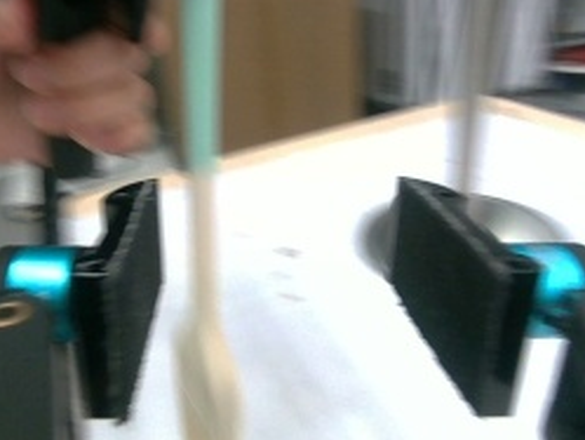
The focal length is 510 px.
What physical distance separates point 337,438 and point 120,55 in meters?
0.205

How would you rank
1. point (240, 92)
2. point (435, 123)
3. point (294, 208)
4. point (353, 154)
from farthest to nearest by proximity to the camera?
point (240, 92)
point (435, 123)
point (353, 154)
point (294, 208)

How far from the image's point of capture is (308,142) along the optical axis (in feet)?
2.016

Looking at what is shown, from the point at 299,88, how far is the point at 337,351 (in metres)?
1.728

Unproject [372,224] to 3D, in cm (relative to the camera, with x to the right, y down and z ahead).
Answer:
(6.2, 0.3, 42.1)

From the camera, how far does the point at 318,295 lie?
0.355m

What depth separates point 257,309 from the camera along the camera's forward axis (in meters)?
0.345

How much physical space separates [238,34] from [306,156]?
4.270 ft

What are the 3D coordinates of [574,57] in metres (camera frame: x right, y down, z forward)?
(1.458, -0.851, 2.836)

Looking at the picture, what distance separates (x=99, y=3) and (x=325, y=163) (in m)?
0.372

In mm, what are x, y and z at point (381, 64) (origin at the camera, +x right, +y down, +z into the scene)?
(393, -698, 2335)

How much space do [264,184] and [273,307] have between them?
199mm

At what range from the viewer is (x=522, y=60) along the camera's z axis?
7.787 ft

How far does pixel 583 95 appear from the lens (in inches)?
108.78

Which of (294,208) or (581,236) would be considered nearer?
(581,236)

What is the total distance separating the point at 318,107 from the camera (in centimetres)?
201.1

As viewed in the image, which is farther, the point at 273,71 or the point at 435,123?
the point at 273,71

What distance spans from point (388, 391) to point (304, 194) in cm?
24.6

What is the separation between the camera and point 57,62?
0.660 ft

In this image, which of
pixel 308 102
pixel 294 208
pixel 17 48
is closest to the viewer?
pixel 17 48

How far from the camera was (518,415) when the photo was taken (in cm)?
26.3

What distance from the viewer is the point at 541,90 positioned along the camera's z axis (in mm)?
2870

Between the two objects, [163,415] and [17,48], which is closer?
[17,48]
